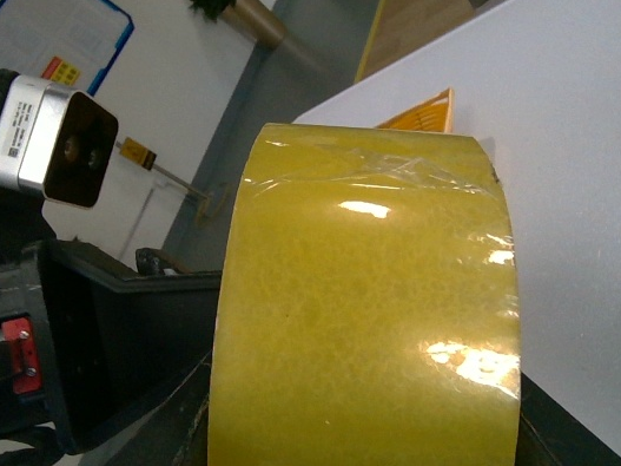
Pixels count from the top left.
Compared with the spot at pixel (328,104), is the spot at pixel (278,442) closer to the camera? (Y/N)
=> Y
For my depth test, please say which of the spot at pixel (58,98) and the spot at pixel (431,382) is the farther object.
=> the spot at pixel (58,98)
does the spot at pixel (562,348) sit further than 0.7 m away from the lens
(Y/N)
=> N
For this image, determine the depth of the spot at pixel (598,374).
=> 0.349 m
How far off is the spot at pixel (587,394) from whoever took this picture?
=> 0.347 m
